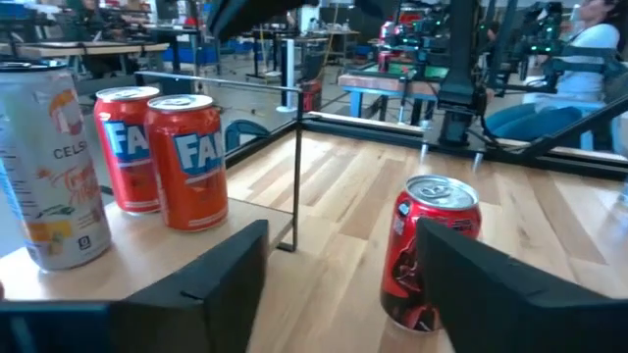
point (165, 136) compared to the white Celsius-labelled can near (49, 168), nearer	The white Celsius-labelled can near (49, 168).
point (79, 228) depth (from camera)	25.2 centimeters.
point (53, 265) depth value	24.9 centimeters.
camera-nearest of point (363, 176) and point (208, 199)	Point (208, 199).
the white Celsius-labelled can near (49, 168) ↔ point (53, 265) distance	8.3 centimeters.
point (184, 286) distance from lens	6.2 centimeters.
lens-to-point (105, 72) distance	325.4 centimeters.
